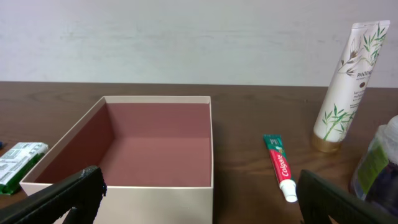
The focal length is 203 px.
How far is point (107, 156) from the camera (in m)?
0.351
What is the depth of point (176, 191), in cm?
19.4
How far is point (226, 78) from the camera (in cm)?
59.6
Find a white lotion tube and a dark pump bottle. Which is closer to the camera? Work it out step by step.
White lotion tube: at (345, 81), depth ≈ 28.9 cm
Dark pump bottle: at (376, 164), depth ≈ 23.2 cm
Depths: 23.2 < 28.9
Closer: dark pump bottle
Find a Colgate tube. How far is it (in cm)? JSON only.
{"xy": [279, 167], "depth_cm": 30.2}
